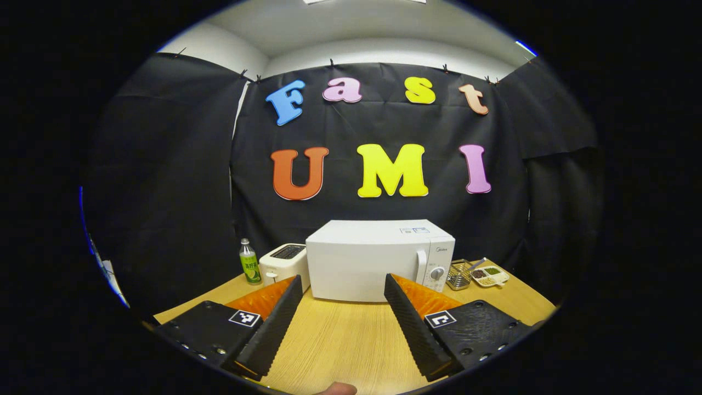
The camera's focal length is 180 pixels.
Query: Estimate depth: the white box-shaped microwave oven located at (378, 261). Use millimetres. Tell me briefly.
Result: Depth: 417 mm.
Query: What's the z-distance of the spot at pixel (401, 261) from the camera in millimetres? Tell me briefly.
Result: 409 mm, roughly.
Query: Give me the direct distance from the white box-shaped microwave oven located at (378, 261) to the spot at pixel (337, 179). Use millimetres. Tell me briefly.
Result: Approximately 523 mm.
